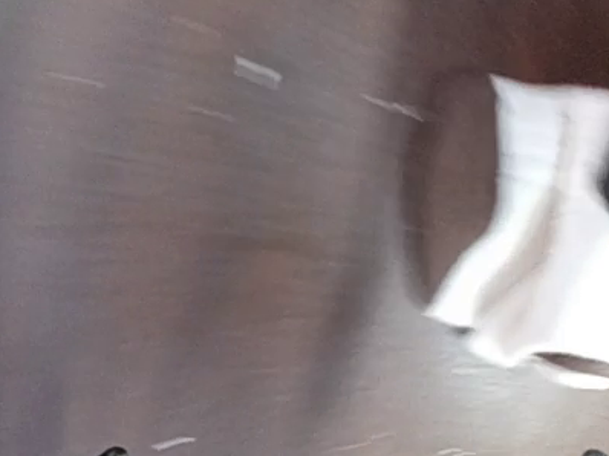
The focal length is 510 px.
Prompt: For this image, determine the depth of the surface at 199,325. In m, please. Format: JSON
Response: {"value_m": 0.160}

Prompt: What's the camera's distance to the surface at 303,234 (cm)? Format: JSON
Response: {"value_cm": 15.6}

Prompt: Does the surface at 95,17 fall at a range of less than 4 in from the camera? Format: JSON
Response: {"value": false}

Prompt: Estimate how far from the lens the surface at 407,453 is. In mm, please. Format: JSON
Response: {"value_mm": 165}

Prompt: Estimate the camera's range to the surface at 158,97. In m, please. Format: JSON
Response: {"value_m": 0.151}

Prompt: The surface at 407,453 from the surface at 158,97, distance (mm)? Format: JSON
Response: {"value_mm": 144}

